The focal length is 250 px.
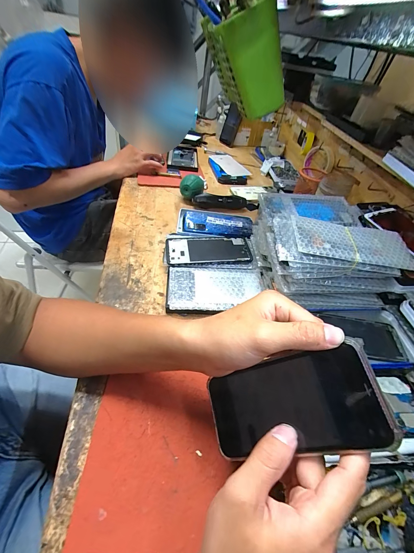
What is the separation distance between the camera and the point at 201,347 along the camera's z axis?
0.22 metres

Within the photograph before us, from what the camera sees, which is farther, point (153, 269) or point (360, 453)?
point (153, 269)

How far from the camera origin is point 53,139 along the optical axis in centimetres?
52.5

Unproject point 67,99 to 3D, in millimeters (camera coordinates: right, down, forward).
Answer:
(-290, -368, 525)

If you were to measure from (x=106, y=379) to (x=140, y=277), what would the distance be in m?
0.18

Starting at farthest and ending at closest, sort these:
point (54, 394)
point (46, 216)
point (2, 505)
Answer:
point (46, 216)
point (54, 394)
point (2, 505)

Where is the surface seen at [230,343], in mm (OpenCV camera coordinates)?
(19, 53, 200)

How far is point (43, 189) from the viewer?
53.6 centimetres

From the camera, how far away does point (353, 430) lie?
180mm

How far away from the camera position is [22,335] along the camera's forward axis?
0.29 metres

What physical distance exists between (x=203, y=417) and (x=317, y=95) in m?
0.73

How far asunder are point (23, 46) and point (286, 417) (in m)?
0.69

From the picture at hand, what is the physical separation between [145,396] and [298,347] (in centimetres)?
20.7

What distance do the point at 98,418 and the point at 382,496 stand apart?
1.041ft

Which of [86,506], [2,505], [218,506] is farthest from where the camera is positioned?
[2,505]

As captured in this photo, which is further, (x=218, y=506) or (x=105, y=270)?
(x=105, y=270)

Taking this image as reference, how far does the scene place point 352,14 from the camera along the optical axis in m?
0.22

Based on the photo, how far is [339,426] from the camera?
0.19 meters

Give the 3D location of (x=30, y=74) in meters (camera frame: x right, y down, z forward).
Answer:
(-0.323, -0.369, 0.461)

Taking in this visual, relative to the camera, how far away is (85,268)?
81.9 cm

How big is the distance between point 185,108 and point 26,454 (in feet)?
3.25

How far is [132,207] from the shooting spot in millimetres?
591

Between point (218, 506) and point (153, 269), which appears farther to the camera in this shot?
point (153, 269)
